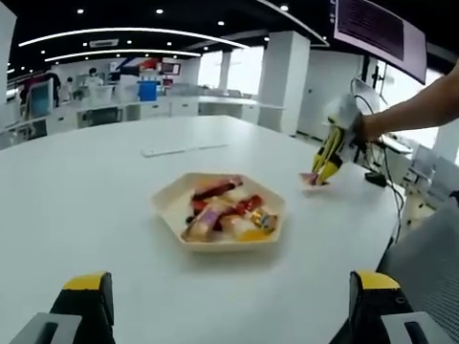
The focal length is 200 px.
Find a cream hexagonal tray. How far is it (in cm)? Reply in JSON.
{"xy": [173, 200], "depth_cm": 33.7}
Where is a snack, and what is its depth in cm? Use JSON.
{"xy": [200, 228], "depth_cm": 25.8}
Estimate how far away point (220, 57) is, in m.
5.19
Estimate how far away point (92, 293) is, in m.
0.07
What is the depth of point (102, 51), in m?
4.31
